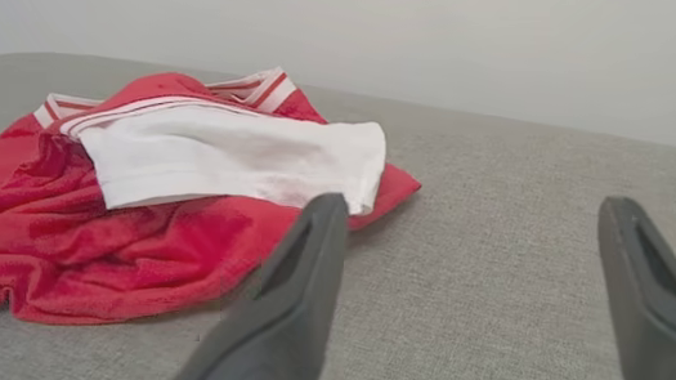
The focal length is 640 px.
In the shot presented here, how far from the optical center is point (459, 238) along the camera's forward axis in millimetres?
342

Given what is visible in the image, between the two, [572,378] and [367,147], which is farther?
[367,147]

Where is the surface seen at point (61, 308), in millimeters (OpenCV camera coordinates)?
(-122, 53, 320)

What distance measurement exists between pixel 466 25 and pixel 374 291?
1.564 ft

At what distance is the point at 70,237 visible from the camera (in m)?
0.343

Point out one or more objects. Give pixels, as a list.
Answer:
- garment (133,209)

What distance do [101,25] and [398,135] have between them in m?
0.673

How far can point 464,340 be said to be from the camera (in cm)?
28.3

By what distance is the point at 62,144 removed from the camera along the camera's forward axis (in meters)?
0.355

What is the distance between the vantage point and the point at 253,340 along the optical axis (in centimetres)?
8.3

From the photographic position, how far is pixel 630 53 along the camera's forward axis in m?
0.629

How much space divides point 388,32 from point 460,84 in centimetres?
10.7

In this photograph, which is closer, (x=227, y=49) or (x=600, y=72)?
(x=600, y=72)

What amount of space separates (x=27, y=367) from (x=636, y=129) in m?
0.602

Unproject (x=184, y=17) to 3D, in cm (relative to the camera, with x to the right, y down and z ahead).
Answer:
(-20.2, -23.5, 90.4)

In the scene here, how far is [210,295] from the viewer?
0.304m

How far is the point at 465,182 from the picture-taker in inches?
15.61

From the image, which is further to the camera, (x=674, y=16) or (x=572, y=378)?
(x=674, y=16)
